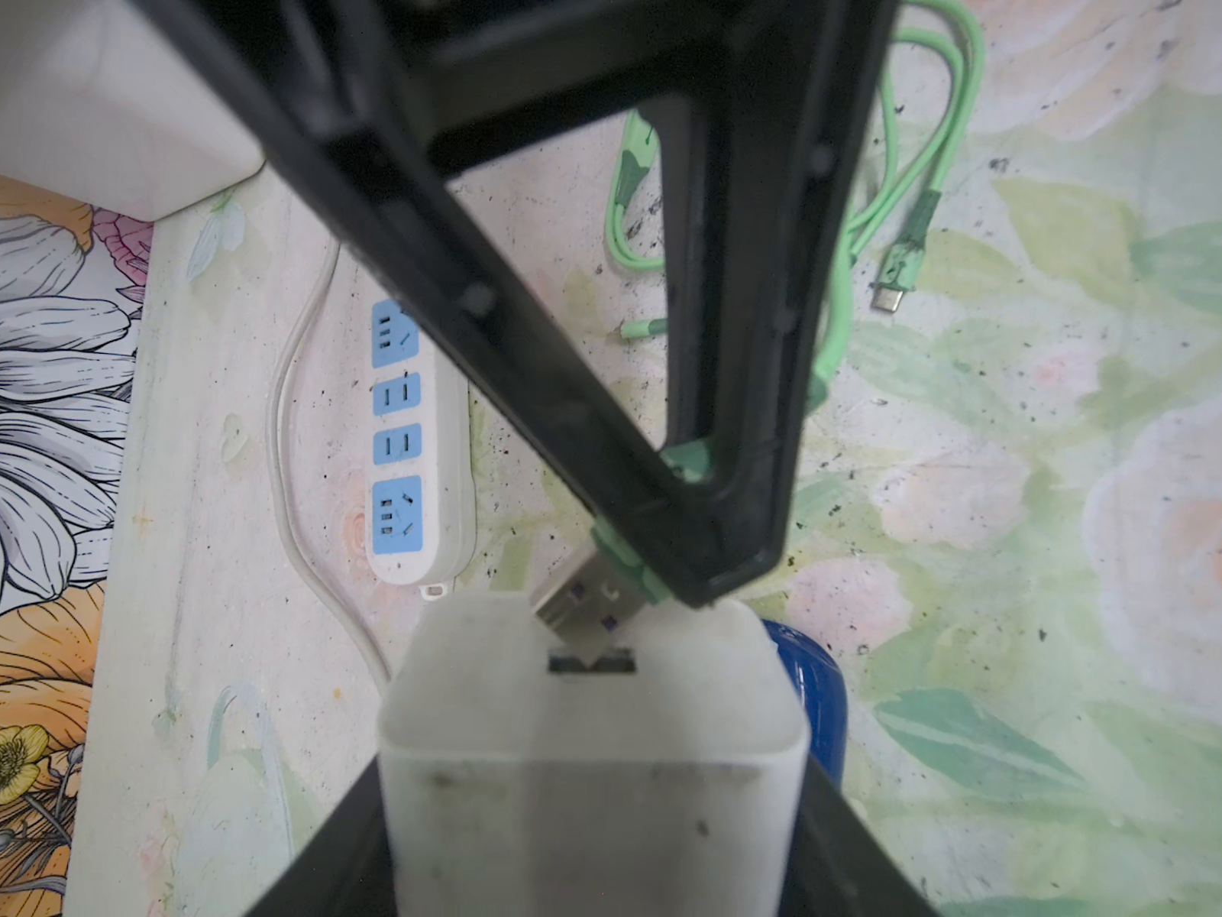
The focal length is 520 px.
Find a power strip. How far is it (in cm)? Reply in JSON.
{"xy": [423, 501], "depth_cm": 25.3}
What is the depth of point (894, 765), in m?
0.177
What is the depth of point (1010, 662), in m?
0.166
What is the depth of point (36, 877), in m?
0.442
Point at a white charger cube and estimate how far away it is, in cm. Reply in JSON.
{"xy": [581, 791], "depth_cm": 6.5}
